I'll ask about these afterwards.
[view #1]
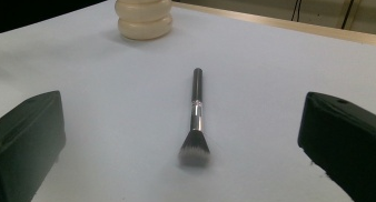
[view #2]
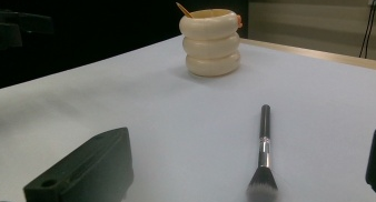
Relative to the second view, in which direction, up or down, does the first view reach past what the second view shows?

down

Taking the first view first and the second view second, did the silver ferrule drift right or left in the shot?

right

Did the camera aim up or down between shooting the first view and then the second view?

up

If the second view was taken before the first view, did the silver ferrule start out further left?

no

